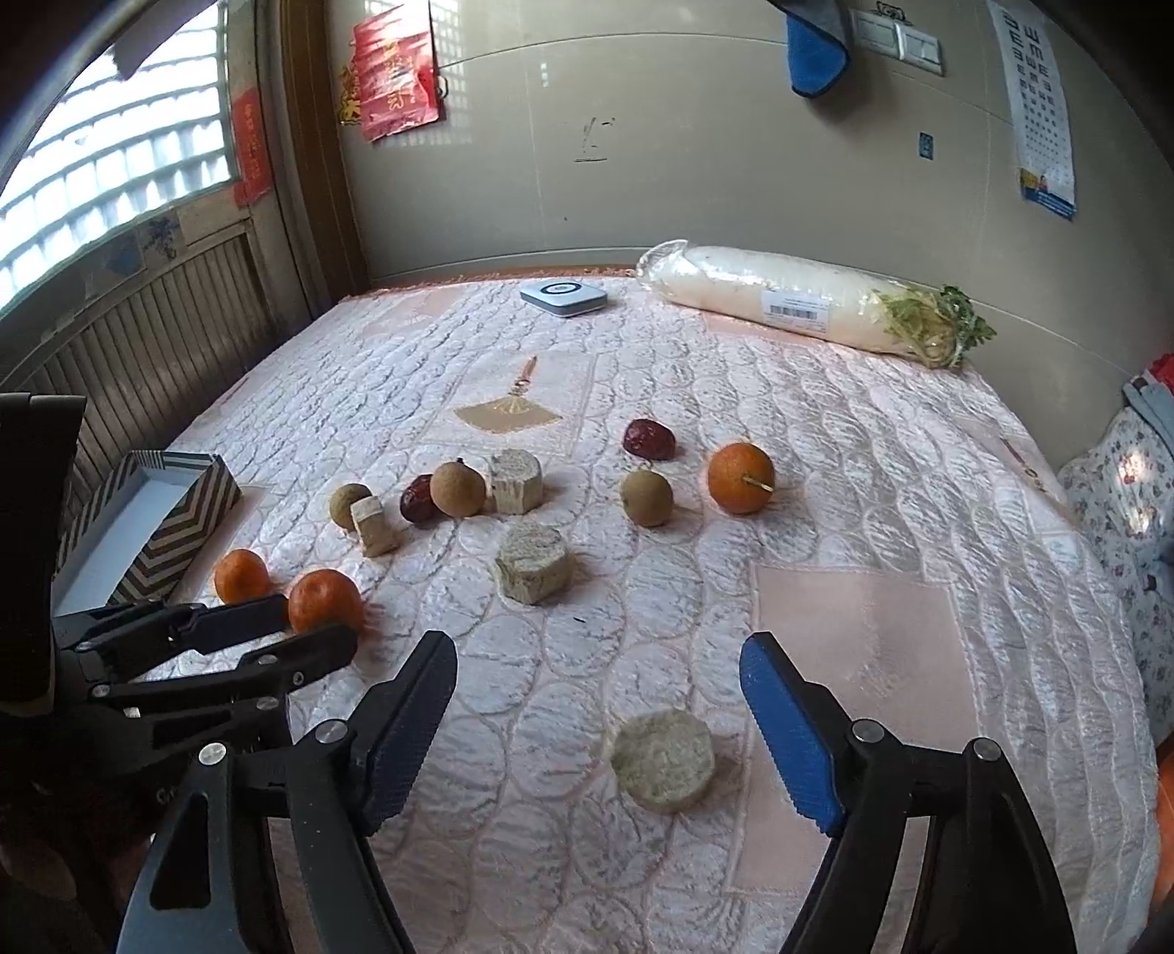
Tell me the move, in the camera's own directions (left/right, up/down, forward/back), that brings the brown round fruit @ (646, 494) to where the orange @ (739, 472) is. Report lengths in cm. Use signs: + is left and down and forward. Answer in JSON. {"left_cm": -4.2, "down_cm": -1.0, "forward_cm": -0.2}
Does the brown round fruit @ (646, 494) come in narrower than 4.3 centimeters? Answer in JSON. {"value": true}
